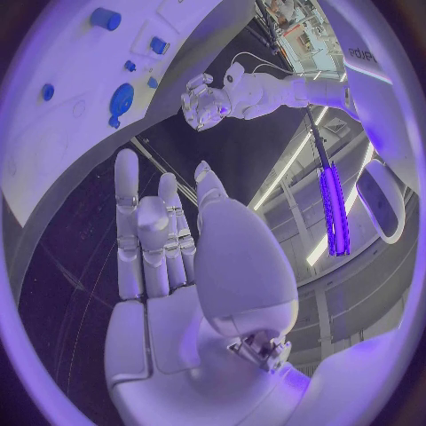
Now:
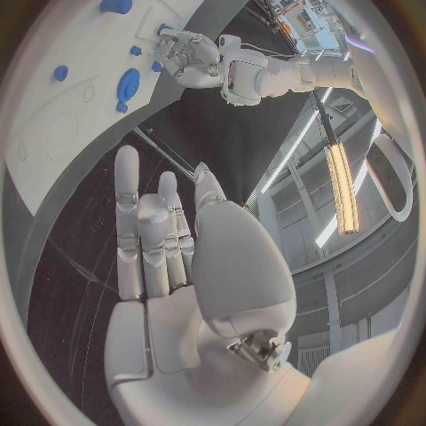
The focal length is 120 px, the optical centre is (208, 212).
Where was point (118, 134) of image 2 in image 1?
[111, 147]
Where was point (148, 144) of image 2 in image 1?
[143, 155]
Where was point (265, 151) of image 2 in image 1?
[259, 169]
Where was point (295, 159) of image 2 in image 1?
[288, 177]
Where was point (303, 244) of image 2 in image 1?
[294, 261]
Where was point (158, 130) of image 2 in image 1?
[153, 141]
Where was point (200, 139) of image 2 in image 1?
[194, 154]
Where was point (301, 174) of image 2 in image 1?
[293, 192]
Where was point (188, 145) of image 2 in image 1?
[183, 160]
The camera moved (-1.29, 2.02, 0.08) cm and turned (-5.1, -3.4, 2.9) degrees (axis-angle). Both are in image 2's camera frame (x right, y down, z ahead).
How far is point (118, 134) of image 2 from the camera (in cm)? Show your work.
Same point in image 1: (111, 147)
Lens distortion: too large to triangulate
Estimated depth ≈ 24.2 cm
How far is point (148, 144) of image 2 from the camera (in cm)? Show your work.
Same point in image 1: (143, 155)
Lens distortion: too large to triangulate
Estimated depth ≈ 77.0 cm
